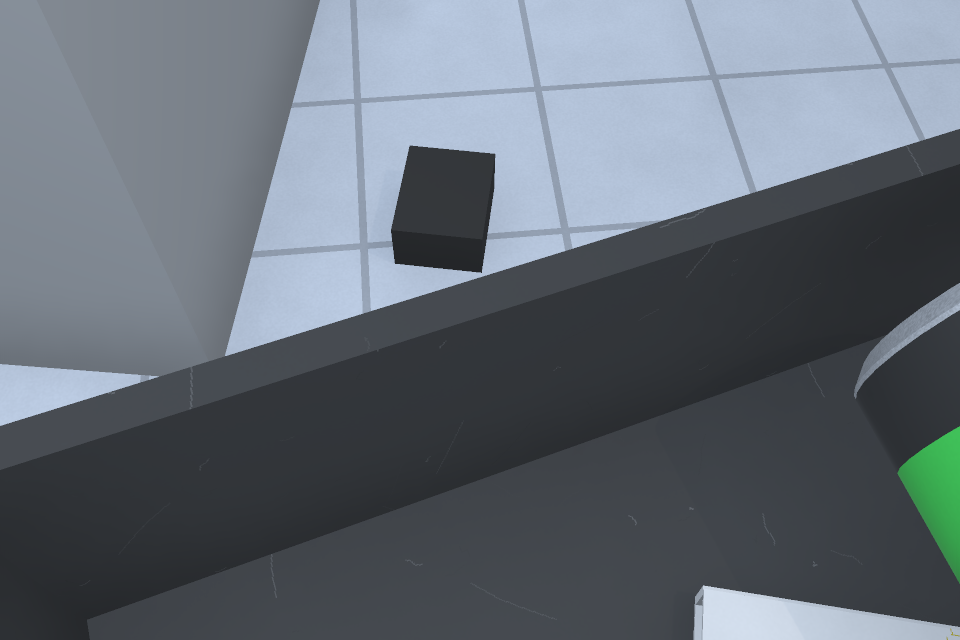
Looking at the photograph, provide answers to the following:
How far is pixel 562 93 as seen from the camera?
0.967 feet

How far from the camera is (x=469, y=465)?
21.1 cm

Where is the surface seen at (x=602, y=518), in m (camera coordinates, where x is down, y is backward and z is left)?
(0.046, -0.216, -0.029)

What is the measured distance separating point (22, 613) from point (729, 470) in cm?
15.4

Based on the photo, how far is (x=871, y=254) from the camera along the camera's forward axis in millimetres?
199

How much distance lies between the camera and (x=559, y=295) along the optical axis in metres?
0.164

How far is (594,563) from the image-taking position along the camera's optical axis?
21.0 centimetres

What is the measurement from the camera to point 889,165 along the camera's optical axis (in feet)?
0.588

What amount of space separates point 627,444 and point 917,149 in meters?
0.092

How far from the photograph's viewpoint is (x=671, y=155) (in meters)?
0.281

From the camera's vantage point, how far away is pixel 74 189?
0.176m

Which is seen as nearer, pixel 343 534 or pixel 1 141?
pixel 1 141

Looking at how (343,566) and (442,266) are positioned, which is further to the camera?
(442,266)

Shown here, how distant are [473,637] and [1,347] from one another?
0.137 m

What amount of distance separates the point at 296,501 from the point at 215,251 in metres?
0.071

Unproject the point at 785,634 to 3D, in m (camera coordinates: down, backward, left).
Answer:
(0.065, -0.192, -0.063)

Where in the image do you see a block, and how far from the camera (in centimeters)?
[444, 209], 24.9 centimeters

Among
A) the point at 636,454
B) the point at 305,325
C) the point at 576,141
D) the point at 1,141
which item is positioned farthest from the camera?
the point at 576,141
